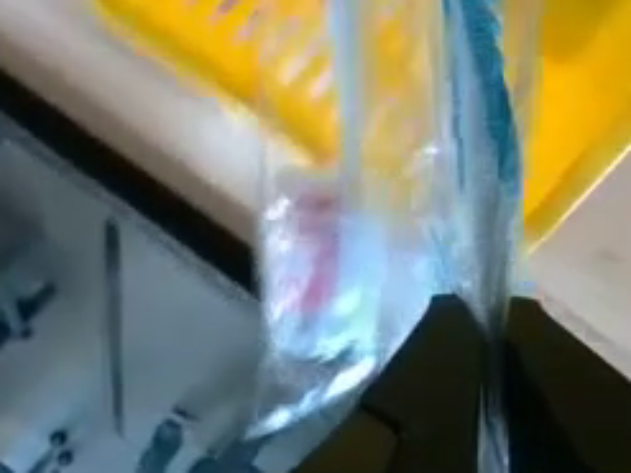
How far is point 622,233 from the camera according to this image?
8.50 inches

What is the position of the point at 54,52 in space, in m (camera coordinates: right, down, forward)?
(-0.104, -0.075, 0.348)

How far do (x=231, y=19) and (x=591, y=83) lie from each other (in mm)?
80

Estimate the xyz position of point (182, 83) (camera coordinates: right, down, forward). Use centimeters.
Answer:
(-4.7, -5.5, 30.4)

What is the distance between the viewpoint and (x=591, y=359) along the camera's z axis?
8.0cm

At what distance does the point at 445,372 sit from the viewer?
7.9cm

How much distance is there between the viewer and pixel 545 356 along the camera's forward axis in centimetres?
8.3

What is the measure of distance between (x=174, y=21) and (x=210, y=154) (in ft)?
0.487

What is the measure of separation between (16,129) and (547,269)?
0.248 m

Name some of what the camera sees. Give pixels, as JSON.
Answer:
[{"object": "clear wrapper", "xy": [476, 297]}, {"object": "clear-wrapped toothbrush", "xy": [399, 34]}]

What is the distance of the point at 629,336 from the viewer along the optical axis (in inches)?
9.68

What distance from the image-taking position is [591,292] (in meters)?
0.243

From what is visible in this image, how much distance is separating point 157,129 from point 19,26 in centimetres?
7.2

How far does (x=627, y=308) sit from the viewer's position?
0.237m

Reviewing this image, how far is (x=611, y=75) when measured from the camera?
167 mm
